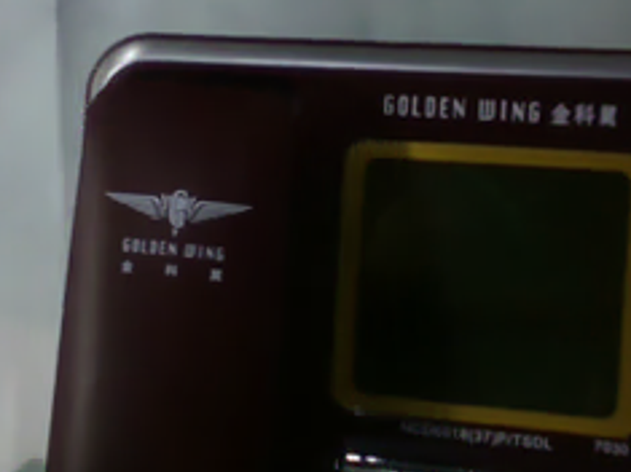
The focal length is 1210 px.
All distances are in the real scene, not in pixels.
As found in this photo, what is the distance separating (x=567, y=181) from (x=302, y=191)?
0.205ft

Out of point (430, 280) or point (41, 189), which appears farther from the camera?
point (41, 189)

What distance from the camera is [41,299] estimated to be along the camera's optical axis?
360 millimetres

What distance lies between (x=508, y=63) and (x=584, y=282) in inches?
2.15

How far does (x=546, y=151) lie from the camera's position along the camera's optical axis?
0.965 feet

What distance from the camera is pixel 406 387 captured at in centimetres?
30.1

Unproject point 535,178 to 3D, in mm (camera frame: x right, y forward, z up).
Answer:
(52, 295, 14)

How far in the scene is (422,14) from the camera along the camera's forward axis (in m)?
0.369

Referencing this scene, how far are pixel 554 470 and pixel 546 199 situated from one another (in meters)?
0.064

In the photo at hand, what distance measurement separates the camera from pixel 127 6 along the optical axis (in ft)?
1.230

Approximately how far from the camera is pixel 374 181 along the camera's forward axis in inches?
11.74

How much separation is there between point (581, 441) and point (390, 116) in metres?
0.088

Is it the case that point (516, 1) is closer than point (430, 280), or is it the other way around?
point (430, 280)

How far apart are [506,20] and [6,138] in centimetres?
15.6

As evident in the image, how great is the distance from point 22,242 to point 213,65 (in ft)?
0.330

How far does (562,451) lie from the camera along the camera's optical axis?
298mm

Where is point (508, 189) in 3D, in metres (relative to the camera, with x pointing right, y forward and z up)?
(0.045, 0.296, 0.011)

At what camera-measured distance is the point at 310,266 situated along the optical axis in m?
0.301

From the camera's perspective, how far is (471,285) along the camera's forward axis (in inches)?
11.73

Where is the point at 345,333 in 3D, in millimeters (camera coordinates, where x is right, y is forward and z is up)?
(7, 301, -24)
